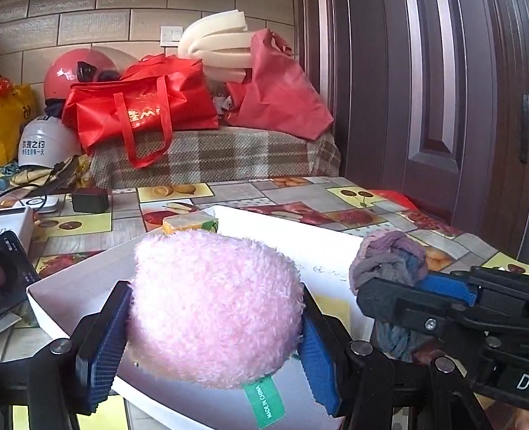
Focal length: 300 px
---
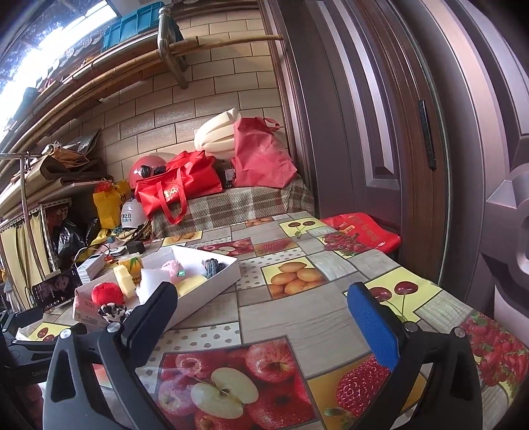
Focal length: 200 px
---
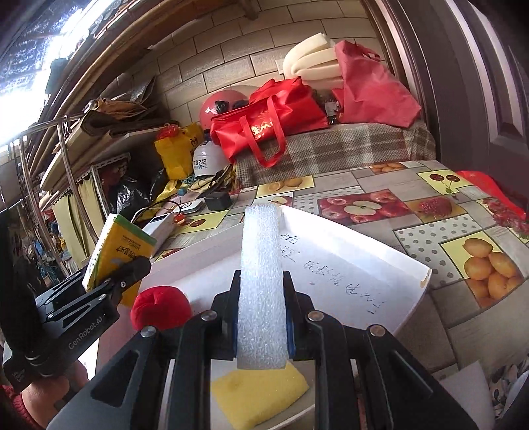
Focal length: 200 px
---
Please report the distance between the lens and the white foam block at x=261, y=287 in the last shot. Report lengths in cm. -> Roughly 8.4 cm.
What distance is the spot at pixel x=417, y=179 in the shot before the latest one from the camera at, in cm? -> 38.0 cm.
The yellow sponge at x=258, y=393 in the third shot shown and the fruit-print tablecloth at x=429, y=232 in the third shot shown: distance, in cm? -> Around 28.9 cm.
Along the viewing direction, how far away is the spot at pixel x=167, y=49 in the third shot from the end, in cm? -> 96.0 cm from the camera.
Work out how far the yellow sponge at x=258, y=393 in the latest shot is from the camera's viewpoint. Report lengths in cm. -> Somewhere near 9.6 cm.
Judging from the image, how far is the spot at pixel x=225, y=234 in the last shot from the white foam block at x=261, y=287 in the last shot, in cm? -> Straight line: 22.6 cm.
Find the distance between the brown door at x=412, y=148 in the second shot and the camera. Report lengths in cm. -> 36.3 cm.
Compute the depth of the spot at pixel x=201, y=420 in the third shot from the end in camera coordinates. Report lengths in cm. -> The camera is 15.8 cm from the spot at pixel x=201, y=420 in the third shot from the end.
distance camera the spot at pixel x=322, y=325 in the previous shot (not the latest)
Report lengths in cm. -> The camera is 22.7 cm from the spot at pixel x=322, y=325 in the previous shot (not the latest).
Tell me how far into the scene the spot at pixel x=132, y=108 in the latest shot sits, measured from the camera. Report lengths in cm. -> The camera is 75.1 cm from the spot at pixel x=132, y=108 in the latest shot.
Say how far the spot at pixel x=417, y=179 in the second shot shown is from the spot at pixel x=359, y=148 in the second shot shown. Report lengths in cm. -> Just about 42.0 cm.
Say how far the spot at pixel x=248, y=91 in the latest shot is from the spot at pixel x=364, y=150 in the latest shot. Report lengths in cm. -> Approximately 55.1 cm.
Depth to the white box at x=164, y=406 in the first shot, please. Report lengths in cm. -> Roughly 12.4 cm from the viewpoint.
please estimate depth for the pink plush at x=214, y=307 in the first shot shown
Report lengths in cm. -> It's roughly 8.9 cm from the lens.
